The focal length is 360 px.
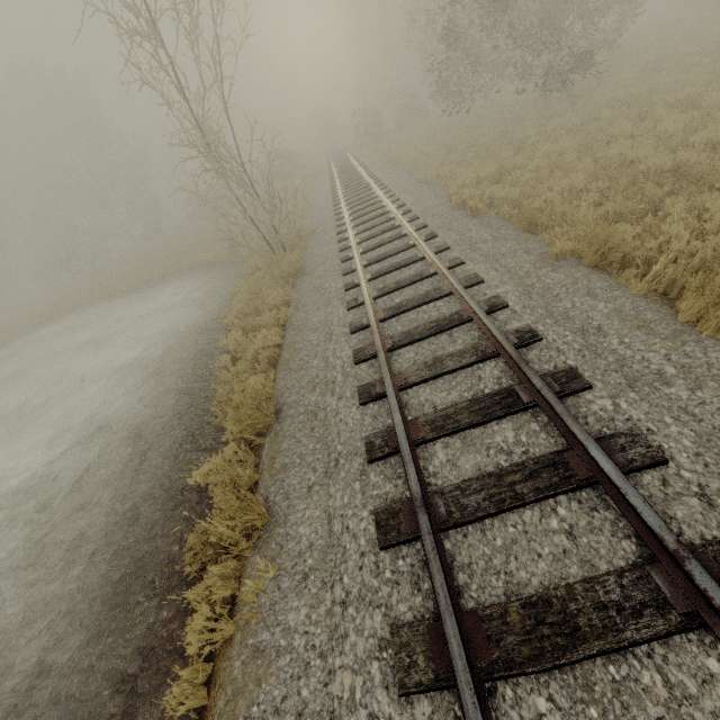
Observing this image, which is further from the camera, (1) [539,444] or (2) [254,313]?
(2) [254,313]

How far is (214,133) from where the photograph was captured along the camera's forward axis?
478 inches

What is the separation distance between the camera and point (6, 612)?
5531mm

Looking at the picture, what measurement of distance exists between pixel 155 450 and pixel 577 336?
784cm

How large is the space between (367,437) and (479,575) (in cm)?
190

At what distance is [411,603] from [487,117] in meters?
25.8

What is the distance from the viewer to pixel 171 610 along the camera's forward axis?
4426 mm

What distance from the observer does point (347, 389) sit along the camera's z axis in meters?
5.33

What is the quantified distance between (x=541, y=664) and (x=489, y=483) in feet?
4.28

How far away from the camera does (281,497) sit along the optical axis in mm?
4395

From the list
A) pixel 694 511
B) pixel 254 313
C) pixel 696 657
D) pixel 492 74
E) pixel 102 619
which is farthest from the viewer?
pixel 492 74

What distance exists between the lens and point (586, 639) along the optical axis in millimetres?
2260

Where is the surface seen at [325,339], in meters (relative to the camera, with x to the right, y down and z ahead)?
(-0.68, -0.41, 7.11)

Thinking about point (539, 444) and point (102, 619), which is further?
point (102, 619)

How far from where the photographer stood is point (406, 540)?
3189 mm

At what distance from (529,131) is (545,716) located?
17.8 meters

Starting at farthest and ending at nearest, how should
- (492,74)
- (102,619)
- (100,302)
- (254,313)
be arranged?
1. (100,302)
2. (492,74)
3. (254,313)
4. (102,619)

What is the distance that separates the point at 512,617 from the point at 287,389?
4.62 meters

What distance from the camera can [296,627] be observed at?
124 inches

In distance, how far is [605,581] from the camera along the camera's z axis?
8.03 feet

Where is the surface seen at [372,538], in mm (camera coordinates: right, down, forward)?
(121, 1672, 3375)

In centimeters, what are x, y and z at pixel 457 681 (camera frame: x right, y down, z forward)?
(60, 197, 220)

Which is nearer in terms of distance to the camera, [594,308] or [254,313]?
[594,308]
